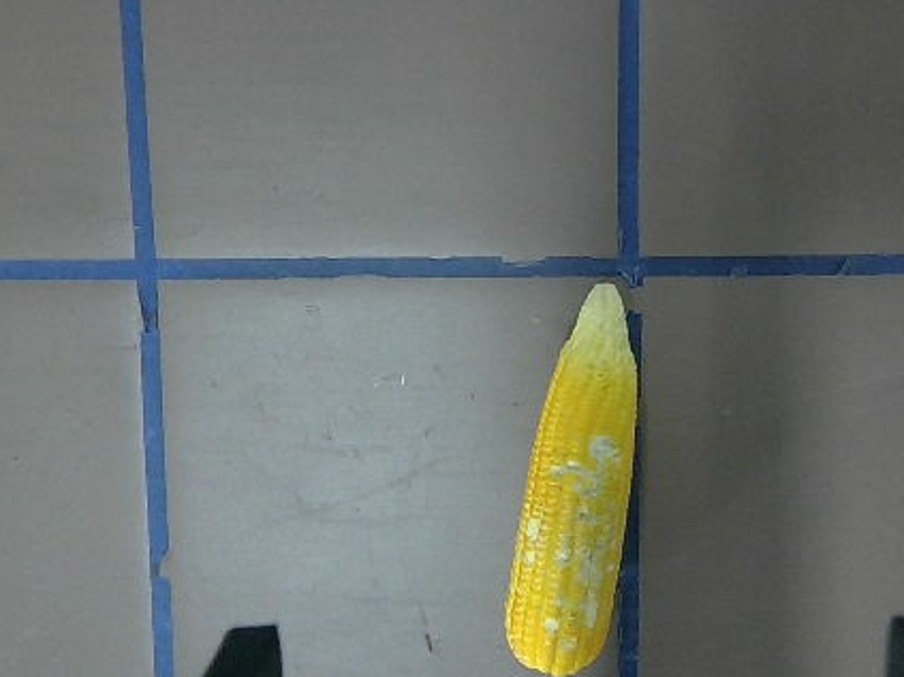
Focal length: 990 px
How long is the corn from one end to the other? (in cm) 18.3 centimetres.
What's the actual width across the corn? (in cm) 4.7 centimetres.
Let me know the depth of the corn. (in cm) 45.5 centimetres.
